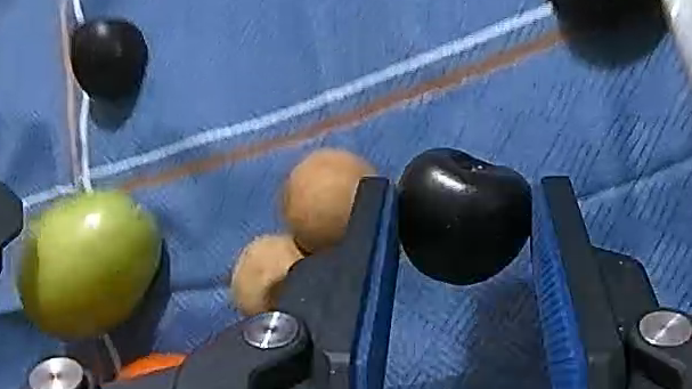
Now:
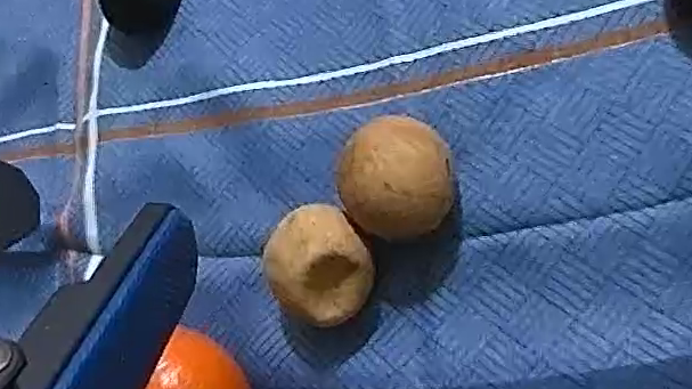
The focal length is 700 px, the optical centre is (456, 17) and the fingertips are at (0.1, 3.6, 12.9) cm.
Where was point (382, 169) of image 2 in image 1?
[312, 201]
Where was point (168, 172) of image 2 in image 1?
[153, 219]
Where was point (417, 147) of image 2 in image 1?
[340, 178]
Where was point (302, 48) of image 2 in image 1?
[250, 95]
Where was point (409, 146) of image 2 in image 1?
[334, 177]
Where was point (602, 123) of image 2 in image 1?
[512, 133]
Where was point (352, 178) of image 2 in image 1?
[289, 212]
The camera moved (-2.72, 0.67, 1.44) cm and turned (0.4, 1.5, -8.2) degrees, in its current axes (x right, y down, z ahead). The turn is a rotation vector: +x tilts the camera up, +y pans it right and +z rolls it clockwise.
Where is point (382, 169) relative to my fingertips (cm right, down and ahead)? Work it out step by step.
Match in image 1: (312, 201)
Lens distortion: small
Without the rotation = (312, 201) rotated by (-0.4, -1.5, 8.2) degrees = (267, 183)
Shift in x = 267 - 382 = -115 px
Pixels from centre = 267 - 456 = -189 px
Depth = (focal length × move right - pixels from centre × move ahead) / shift = (700 × (-2.72) - (-189) × 1.44) / (-115) = (-1904 - (-272.16)) / (-115) = -1631.84 / (-115) = 14.2 cm
Right of the camera = (x - centre x) × depth / focal length = (382 - 456) × 14.2 / 700 = -1.5 cm
Down from the camera = (y - centre y) × depth / focal length = (169 - 17) × 14.2 / 700 = 3.1 cm
Offset = (right, down, depth) - fingertips = (-1.5, 3.1, 14.2) - (0.1, 3.6, 12.9) = (-1.6, -0.5, 1.3) cm
If I closed now, would that point be between the fingertips? maybe
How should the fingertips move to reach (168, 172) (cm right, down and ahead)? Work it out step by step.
Match in image 1: (153, 219)
Lens distortion: too large to triangulate
Estimated depth ≈ 17.8 cm
Right of the camera ≈ -7.9 cm
Down from the camera ≈ 4.3 cm
Offset = (right, down, depth) - fingertips = (-7.9, 4.3, 17.8) - (0.1, 3.6, 12.9) = (-8.0, 0.7, 4.9) cm
If I closed now, would that point be between the fingertips? no
